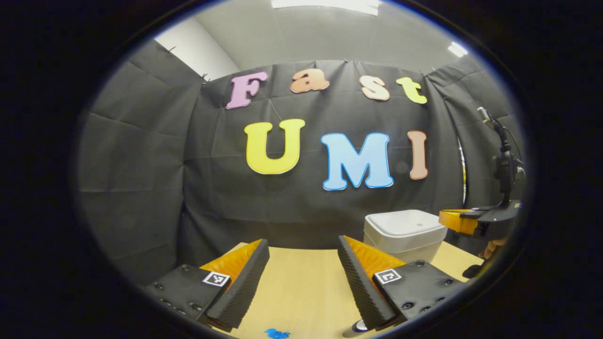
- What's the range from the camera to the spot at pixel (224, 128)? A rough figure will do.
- 0.85 meters
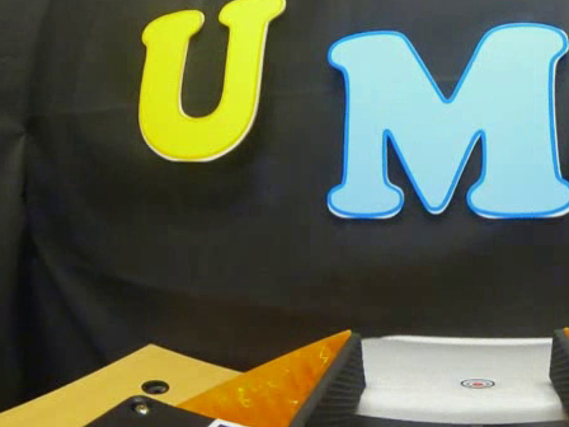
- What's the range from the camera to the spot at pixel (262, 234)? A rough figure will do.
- 0.65 meters
